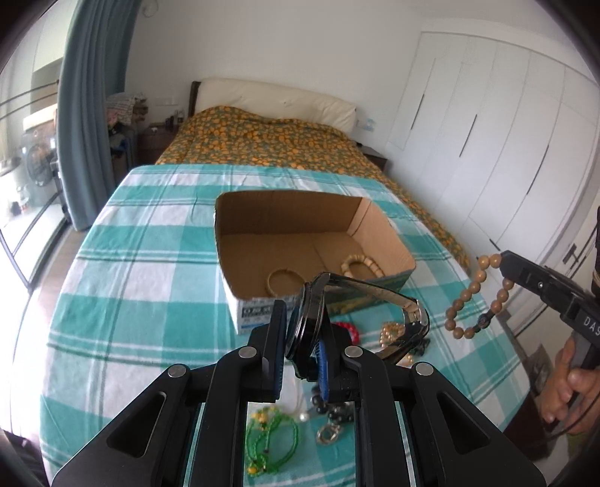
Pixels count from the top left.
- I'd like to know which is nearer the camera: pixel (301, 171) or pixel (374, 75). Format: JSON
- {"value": "pixel (301, 171)"}
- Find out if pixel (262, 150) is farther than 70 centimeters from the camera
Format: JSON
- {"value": true}
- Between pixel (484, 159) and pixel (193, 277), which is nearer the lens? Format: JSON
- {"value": "pixel (193, 277)"}
